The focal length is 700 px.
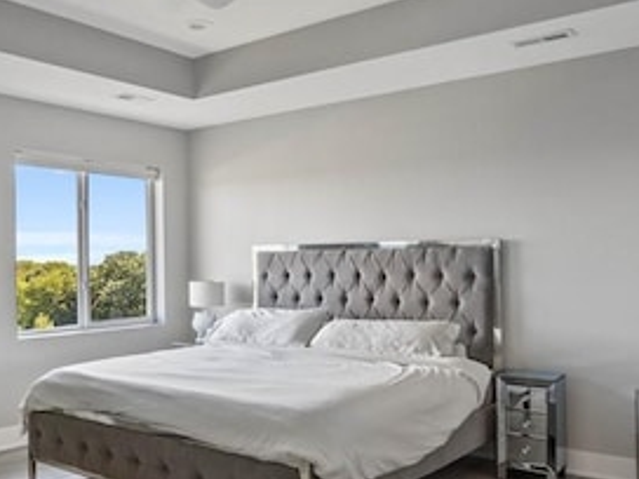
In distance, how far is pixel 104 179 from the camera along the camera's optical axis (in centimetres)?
561

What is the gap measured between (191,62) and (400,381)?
9.22 feet

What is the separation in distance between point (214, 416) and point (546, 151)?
110 inches

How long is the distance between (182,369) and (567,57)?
2.99 m

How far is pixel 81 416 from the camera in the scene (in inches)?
145

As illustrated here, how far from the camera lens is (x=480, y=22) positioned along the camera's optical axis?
4.06 m

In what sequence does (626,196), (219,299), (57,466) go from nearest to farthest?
1. (57,466)
2. (626,196)
3. (219,299)

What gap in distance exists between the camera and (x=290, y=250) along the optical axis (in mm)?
5687

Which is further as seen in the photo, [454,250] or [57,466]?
[454,250]

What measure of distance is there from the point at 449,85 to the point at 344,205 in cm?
113

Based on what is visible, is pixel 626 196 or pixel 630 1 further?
pixel 626 196

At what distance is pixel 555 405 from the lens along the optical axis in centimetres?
444

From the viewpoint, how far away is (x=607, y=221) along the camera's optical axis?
4.63 m

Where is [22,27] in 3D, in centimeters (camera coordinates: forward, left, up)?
(385, 172, 124)

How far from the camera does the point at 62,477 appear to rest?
159 inches

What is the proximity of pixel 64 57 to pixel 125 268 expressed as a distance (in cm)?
224

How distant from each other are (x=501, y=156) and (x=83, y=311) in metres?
3.28

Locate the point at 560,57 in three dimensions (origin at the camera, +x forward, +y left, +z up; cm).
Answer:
(465, -139, 110)

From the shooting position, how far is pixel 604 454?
4586 mm

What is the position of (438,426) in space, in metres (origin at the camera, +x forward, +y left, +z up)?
(3.87, -0.58, -0.98)

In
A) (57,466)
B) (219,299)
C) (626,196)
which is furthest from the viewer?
(219,299)

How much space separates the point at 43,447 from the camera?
3.87 meters

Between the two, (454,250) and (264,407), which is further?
(454,250)
